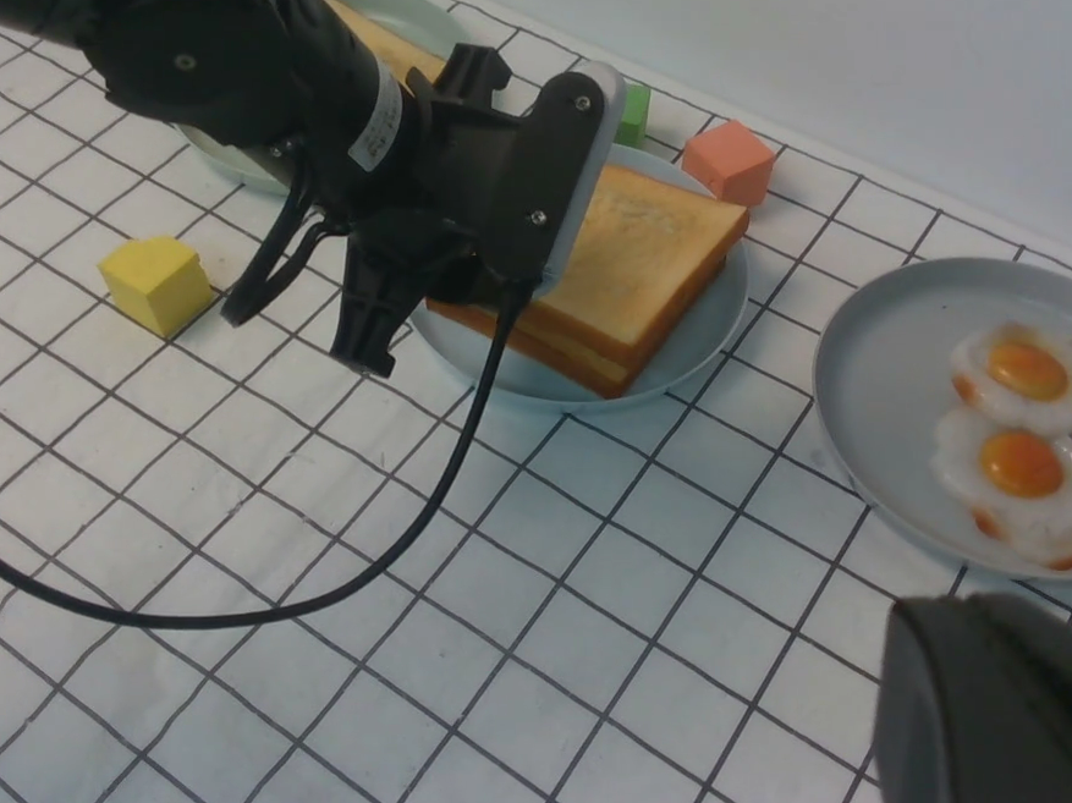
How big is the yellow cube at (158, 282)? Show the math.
Real size ≈ 4.9 cm
Endpoints: (128, 242), (188, 322)
Size in pixels = √((188 − 128)² + (322 − 242)²) = 100 px
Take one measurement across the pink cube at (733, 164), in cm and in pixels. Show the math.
Real size ≈ 5.0 cm
Endpoints: (698, 134), (766, 191)
Size in pixels = √((766 − 698)² + (191 − 134)²) = 89 px
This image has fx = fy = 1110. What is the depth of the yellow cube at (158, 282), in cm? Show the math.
Distance = focal length × real size ÷ size in pixels = 1110 × 4.9 ÷ 100 = 54.4 cm
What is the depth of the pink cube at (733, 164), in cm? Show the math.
Distance = focal length × real size ÷ size in pixels = 1110 × 5.0 ÷ 89 = 62.4 cm
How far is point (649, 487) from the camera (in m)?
0.53
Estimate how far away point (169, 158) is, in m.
0.66
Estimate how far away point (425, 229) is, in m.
0.42
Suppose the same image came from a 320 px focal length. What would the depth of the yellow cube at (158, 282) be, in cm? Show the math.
Distance = focal length × real size ÷ size in pixels = 320 × 4.9 ÷ 100 = 15.7 cm
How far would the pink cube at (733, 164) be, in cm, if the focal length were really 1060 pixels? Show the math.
Distance = focal length × real size ÷ size in pixels = 1060 × 5.0 ÷ 89 = 59.6 cm
